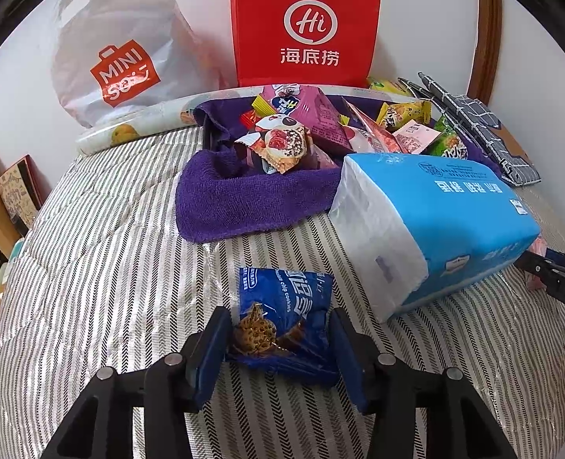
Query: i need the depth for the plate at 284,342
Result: Not in view.
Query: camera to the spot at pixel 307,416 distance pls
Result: Around 0.084 m.
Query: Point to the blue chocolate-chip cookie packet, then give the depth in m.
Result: 283,316, 0.106 m
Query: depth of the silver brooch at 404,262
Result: Not in the image.
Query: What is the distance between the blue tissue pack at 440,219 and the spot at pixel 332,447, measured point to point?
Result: Around 0.115 m.
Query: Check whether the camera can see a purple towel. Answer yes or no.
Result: Yes.
